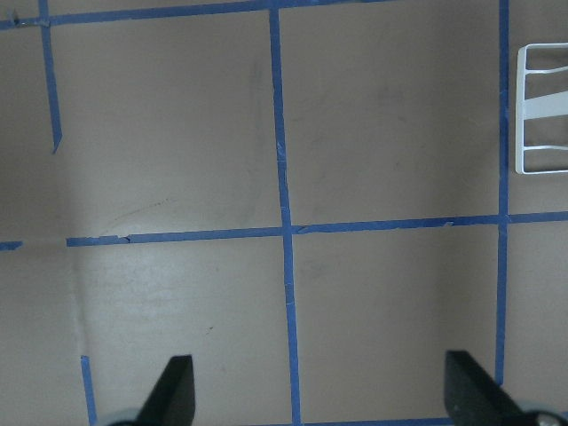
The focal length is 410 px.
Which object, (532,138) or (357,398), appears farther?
(357,398)

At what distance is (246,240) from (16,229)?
0.858ft

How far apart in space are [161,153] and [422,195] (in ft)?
0.951

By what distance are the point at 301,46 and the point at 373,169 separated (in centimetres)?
15.1

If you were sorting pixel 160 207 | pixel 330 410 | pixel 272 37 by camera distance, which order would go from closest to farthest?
pixel 272 37 → pixel 160 207 → pixel 330 410

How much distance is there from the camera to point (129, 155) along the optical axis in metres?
0.452

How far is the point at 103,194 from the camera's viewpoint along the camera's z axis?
1.506 ft

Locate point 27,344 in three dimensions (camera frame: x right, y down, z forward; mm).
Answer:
(-305, 156, 486)

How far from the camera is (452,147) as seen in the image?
1.456 ft

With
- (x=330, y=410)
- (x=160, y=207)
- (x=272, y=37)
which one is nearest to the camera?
(x=272, y=37)

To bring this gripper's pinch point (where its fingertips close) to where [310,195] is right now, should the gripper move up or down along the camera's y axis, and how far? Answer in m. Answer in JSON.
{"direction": "up", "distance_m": 0.077}

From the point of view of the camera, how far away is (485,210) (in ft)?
1.485

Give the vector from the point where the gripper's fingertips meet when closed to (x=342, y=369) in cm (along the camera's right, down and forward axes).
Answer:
(5.4, 12.5, 32.2)

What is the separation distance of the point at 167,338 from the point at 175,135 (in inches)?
9.21

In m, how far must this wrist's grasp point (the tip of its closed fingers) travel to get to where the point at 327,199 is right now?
0.305

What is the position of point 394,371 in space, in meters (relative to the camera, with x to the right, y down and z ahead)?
(0.127, 0.185, 0.481)

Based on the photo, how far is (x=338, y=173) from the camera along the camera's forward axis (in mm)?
450

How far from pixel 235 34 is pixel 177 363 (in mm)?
378

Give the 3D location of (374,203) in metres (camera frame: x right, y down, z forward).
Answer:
(0.098, -0.010, 0.454)

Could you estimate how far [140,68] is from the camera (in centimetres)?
43.9

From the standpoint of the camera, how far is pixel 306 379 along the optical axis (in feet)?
1.591

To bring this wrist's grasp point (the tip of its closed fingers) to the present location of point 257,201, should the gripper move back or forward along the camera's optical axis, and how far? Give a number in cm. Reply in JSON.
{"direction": "forward", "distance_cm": 29.6}

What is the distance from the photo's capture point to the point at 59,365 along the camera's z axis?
48.9 centimetres

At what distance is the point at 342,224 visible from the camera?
458 millimetres

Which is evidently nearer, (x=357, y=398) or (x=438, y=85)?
(x=438, y=85)

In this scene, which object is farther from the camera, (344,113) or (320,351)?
(320,351)

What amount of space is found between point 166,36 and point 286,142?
167 millimetres
